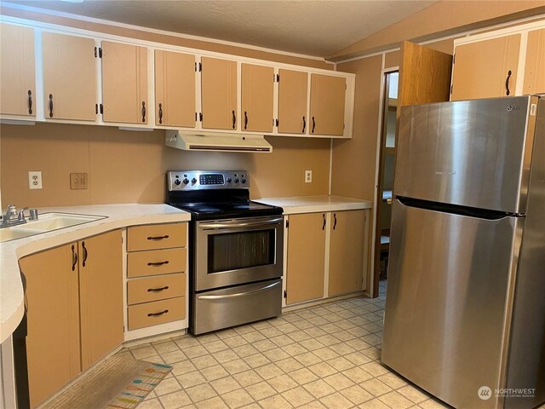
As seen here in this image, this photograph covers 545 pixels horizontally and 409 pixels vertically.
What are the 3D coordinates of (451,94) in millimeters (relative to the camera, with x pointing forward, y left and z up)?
(2707, -1172, 721)

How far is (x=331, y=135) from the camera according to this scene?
12.7 feet

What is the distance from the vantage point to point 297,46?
3693 mm

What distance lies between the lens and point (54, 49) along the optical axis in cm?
258

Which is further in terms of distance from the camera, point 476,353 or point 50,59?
point 50,59

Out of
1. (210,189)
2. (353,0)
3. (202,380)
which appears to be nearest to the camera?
(202,380)

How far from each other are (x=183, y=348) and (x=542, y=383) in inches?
84.5

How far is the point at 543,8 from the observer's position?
249cm

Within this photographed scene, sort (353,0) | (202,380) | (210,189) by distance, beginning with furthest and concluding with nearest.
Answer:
1. (210,189)
2. (353,0)
3. (202,380)

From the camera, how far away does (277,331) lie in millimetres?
3141

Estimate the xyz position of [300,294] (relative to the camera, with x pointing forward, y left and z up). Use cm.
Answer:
(353, -24, -77)

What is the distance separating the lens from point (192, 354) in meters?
2.76

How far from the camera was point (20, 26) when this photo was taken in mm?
2459

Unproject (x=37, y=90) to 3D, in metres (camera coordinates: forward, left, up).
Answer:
(2.56, 1.45, 0.70)

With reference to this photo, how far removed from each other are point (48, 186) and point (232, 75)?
1.57 m

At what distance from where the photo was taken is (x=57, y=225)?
265cm

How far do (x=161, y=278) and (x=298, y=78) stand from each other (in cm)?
201

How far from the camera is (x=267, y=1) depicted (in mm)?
2834

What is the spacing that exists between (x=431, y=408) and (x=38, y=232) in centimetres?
240

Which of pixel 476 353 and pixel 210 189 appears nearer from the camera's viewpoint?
pixel 476 353

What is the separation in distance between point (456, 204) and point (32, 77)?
2569 mm

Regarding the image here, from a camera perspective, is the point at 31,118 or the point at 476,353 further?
the point at 31,118

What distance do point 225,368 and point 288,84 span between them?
2.29 m
